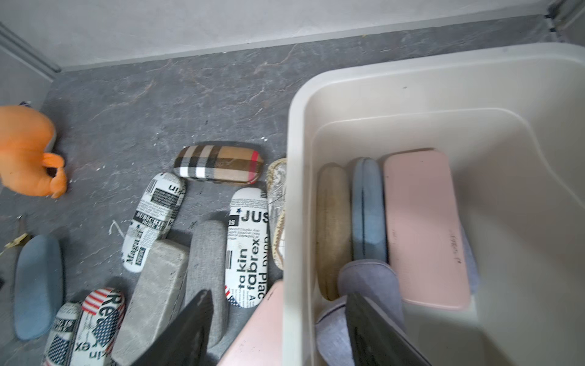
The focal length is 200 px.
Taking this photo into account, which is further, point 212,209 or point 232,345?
point 212,209

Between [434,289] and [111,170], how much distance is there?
1.877ft

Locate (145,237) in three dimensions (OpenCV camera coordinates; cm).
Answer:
(-21.9, 8.1, 33.0)

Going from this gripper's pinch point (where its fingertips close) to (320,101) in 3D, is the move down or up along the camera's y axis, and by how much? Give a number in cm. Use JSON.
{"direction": "up", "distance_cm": 12.2}

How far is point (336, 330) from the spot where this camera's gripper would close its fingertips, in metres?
0.099

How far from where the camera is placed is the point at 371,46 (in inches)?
15.37

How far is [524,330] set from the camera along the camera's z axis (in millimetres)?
190

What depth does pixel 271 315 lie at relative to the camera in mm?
261

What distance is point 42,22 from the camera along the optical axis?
48.0 cm

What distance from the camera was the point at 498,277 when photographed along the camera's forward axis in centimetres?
21.5

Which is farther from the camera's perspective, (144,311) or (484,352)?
(144,311)

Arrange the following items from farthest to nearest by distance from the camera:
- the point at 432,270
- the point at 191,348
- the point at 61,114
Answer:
the point at 61,114
the point at 432,270
the point at 191,348

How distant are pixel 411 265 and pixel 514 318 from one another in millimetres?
98

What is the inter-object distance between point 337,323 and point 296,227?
0.083m

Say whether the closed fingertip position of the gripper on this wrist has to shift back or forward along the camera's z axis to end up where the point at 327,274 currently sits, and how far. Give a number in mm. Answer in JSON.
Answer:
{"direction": "forward", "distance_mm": 139}

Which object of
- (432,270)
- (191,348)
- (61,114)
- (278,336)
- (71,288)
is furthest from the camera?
(61,114)

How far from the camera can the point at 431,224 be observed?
227 millimetres

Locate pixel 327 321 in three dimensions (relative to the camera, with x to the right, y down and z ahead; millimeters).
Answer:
(38, 107, 169)

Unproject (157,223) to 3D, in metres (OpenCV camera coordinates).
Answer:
(-0.203, 0.061, 0.334)

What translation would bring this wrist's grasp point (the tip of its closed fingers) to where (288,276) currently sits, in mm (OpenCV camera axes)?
(4, 9, 46)

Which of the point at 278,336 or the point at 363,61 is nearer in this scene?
the point at 278,336

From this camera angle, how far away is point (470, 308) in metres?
0.248

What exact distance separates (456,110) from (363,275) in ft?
0.562

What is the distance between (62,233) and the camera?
40.8 cm

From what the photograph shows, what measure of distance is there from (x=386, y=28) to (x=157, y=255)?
55.6 cm

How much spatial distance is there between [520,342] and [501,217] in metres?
0.109

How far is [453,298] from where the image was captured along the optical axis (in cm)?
20.2
